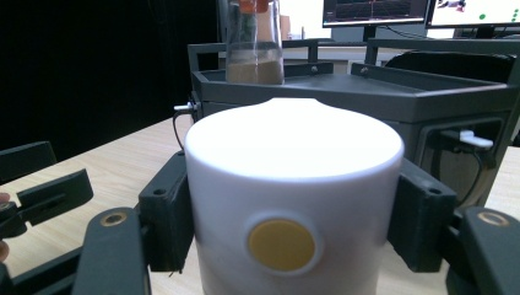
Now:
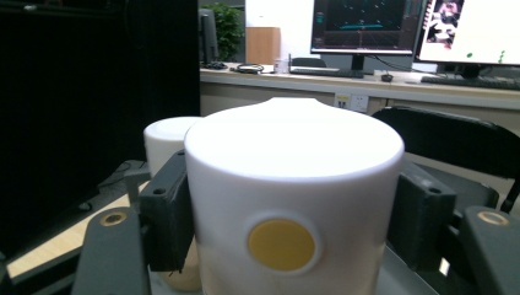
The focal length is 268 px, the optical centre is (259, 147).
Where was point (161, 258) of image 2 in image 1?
on the gripper
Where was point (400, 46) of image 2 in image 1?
[412, 13]
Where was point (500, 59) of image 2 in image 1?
[514, 18]
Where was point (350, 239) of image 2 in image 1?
on the gripper
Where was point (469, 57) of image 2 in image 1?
[481, 18]
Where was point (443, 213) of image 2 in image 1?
on the gripper
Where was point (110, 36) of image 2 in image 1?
[134, 13]
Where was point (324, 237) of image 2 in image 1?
on the gripper
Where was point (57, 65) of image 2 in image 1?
[88, 39]
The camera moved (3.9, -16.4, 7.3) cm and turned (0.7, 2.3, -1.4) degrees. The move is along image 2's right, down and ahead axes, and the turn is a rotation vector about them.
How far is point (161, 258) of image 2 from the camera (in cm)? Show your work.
In image 1: it moves with the camera, so can't triangulate
Depth ~ 7.7 cm
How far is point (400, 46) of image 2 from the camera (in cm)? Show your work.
In image 1: (412, 13)
Lens distortion: small
Corrected for the turn = (412, 13) rotated by (-0.7, -2.3, 1.4) degrees = (400, 23)
Shift in y = 23 - 46 = -23 px
Pixels from centre = 23 - 147 = -124 px
Depth = (focal length * move down - pixels from centre * move ahead) / shift = (268 * (-16.4) - (-124) * 7.3) / (-23) = (-4395.2 - (-905.2)) / (-23) = -3490 / (-23) = 151.7 cm
